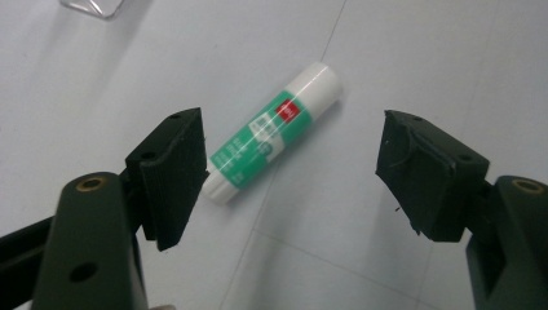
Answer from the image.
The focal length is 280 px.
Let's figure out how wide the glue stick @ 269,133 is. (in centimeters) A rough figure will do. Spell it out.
Two centimetres
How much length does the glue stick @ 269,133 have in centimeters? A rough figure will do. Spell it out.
Ten centimetres
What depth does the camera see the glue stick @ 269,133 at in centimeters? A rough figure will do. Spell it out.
Fifteen centimetres
